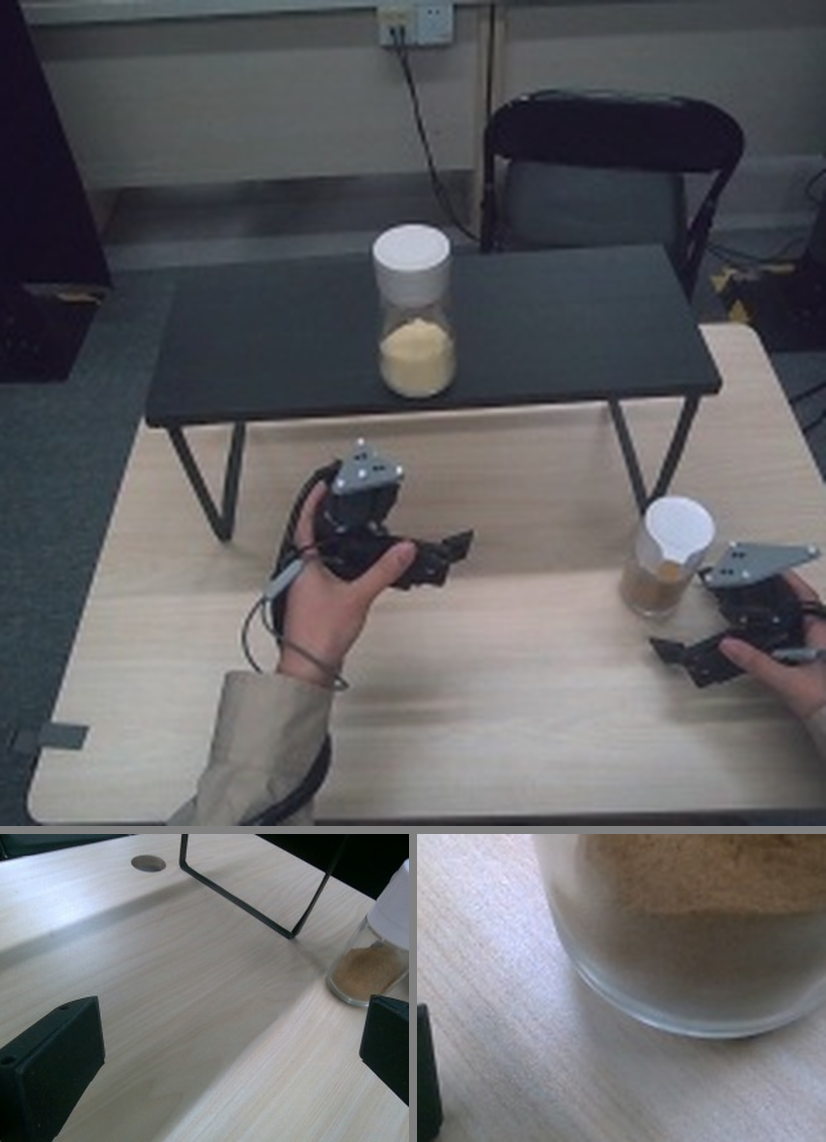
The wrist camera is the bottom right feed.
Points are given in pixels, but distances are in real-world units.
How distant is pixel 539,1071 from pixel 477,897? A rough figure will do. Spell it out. fifty-seven millimetres
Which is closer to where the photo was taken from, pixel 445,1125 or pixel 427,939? pixel 445,1125
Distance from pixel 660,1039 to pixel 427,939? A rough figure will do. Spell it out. seventy-one millimetres
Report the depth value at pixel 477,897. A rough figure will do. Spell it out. one hundred fifty-nine millimetres
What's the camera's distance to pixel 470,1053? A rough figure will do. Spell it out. one hundred thirty-six millimetres
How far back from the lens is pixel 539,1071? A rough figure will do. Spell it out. one hundred thirty-four millimetres
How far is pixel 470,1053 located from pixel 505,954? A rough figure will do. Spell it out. twenty-nine millimetres
